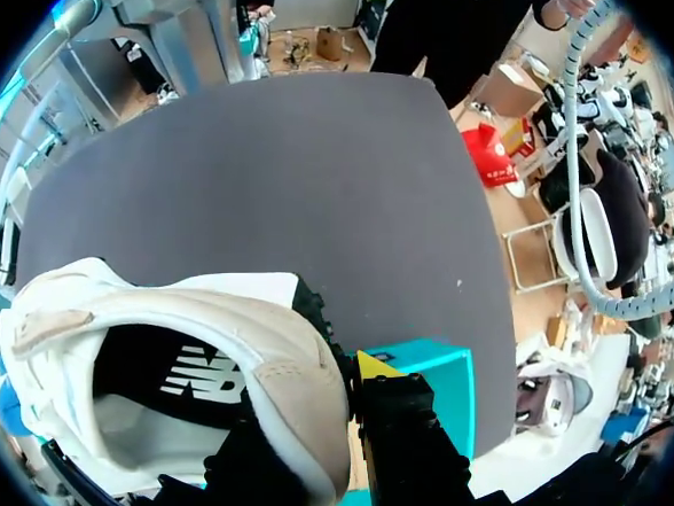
Q: Tell me if the shoebox at <438, 374> is nearer to the camera than 20 centimetres. True or false?
A: false
Q: Tell me if the spot at <382, 114> is nearer to the camera than 30 centimetres. True or false?
A: false
Q: Tell me if the spot at <396, 119> is nearer to the camera than 100 centimetres. True or false?
A: true
Q: Tell me if the spot at <170, 191> is nearer to the camera than 90 centimetres. True or false?
A: true
Q: Tell me if the spot at <178, 117> is nearer to the camera than 18 centimetres. True or false?
A: false
Q: Tell me if the spot at <416, 339> is nearer to the camera than 20 centimetres. True or false?
A: false
Q: Would you say the spot at <440, 274> or the spot at <539, 318> is farther from the camera?
A: the spot at <539, 318>
Q: How far off is the shoebox at <438, 374> from the spot at <396, 119>? Use centimetres.
A: around 52.0 centimetres
